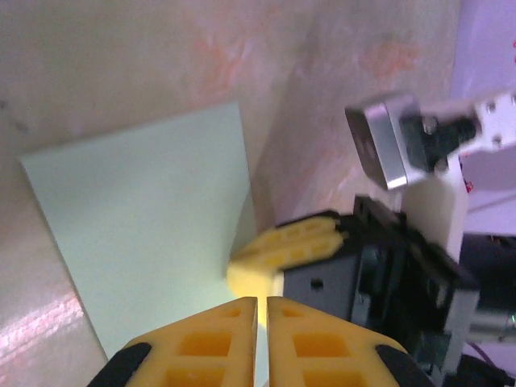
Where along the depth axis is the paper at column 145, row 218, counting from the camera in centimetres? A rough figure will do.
13 centimeters

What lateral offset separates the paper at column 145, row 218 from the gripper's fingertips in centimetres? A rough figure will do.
left by 5 centimeters

